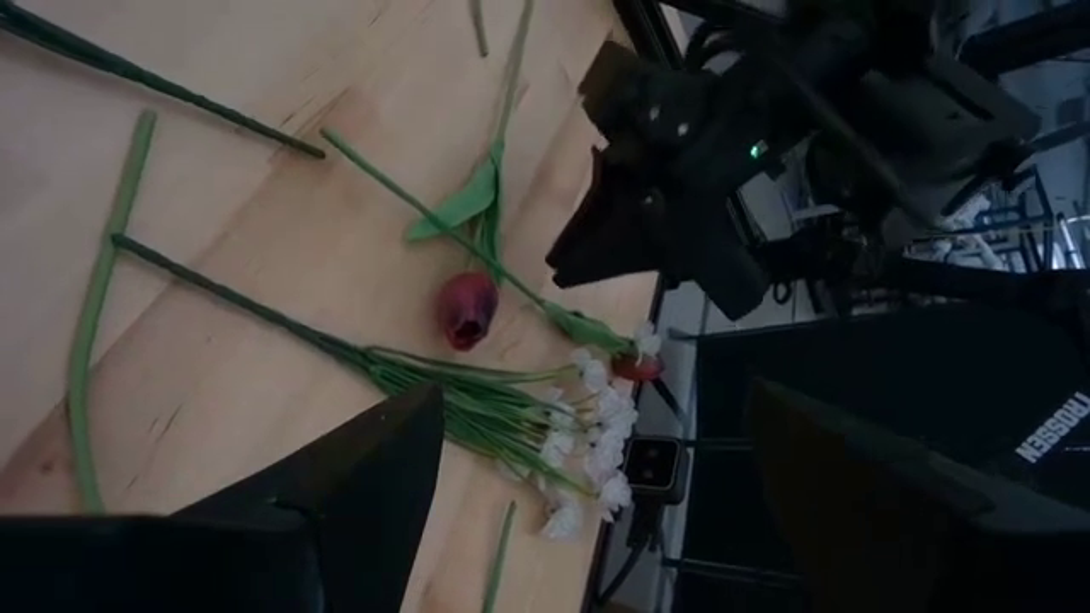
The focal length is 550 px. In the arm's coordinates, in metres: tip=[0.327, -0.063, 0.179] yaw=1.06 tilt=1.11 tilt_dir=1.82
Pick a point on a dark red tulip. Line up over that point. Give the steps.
Dark red tulip: pixel (467, 295)
Where the gripper would land: (191, 447)
Gap right in the picture ≈ 0.110 m
Gap up in the picture ≈ 0.087 m
Picture right, in the arm's axes = (cos(yaw), sin(yaw)) = (cos(1.06), sin(1.06)) = (0.489, 0.872)
Picture up, in the arm's axes = (-sin(yaw), cos(yaw)) = (-0.872, 0.489)
Move = gap right * picture right + gap up * picture up = 0.110 * (0.489, 0.872) + 0.087 * (-0.872, 0.489) = (-0.022, 0.138) m
Target = tip + move = (0.327, -0.063) + (-0.022, 0.138) = (0.305, 0.075) m
Distance to move = sqrt((-0.022)^2 + 0.138^2) = 0.140 m
Already lined up (within 0.02 m)? 0.140 >= 0.02, so no
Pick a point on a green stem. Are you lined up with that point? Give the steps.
Green stem: pixel (145, 125)
Where the gripper would land: (191, 447)
Gap right in the picture ≈ -0.041 m
Gap up in the picture ≈ 0.116 m
Picture right, in the arm's axes = (cos(yaw), sin(yaw)) = (cos(1.06), sin(1.06)) = (0.489, 0.872)
Picture up, in the arm's axes = (-sin(yaw), cos(yaw)) = (-0.872, 0.489)
Move = gap right * picture right + gap up * picture up = -0.041 * (0.489, 0.872) + 0.116 * (-0.872, 0.489) = (-0.121, 0.021) m
Target = tip + move = (0.327, -0.063) + (-0.121, 0.021) = (0.206, -0.042) m
Distance to move = sqrt((-0.121)^2 + 0.021^2) = 0.123 m
Lined up (within 0.02 m)? 0.123 >= 0.02, so no
